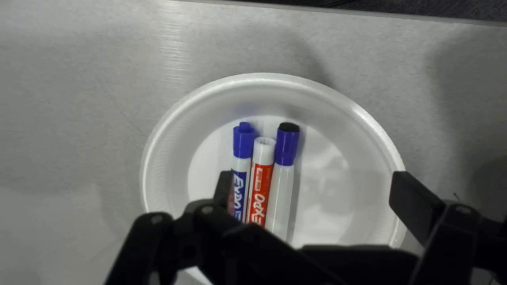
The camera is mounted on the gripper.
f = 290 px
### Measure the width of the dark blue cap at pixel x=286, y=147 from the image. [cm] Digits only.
1.6

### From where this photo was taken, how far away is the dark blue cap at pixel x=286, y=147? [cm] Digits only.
22.6

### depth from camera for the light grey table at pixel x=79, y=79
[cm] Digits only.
25.5

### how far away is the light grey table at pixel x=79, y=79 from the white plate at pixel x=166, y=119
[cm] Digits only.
9.5

